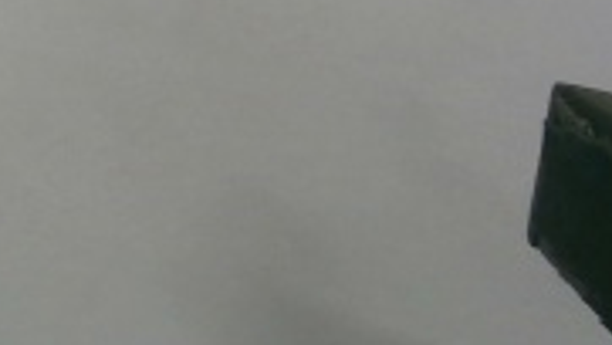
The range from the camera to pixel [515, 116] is 18 centimeters.
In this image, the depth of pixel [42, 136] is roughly 17 centimeters.
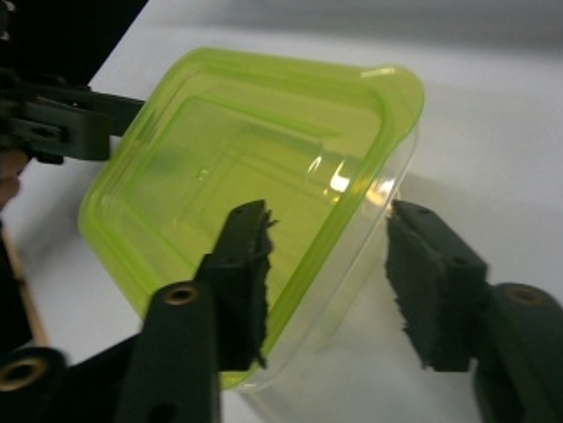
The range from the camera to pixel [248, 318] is 8 centimeters.
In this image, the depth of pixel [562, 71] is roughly 14 centimeters.
